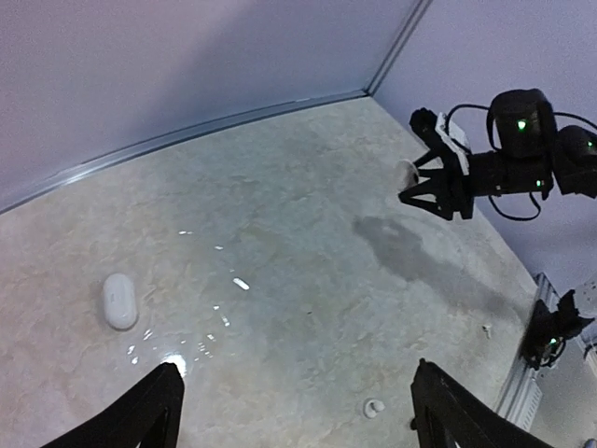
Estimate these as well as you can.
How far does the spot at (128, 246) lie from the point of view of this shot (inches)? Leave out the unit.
14.9
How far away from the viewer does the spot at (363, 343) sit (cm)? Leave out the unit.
41.9
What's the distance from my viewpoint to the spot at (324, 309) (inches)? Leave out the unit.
16.9
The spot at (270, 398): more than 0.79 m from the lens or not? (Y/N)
N.
